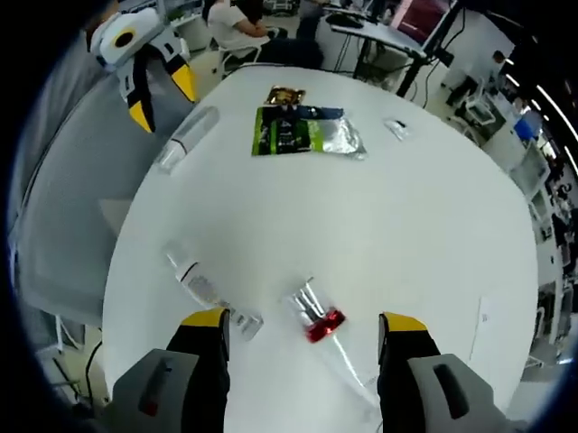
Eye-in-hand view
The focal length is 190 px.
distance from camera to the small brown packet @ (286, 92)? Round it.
29 centimeters or so.
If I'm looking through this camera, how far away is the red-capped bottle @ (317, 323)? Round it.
The red-capped bottle @ (317, 323) sits about 14 centimeters away.
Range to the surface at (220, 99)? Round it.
Roughly 27 centimeters from the viewpoint.
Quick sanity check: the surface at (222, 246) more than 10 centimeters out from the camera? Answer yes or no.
yes
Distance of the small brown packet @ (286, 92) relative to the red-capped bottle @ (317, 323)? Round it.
Looks like 36 centimeters.
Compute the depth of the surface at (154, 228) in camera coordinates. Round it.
The depth is 18 centimeters.
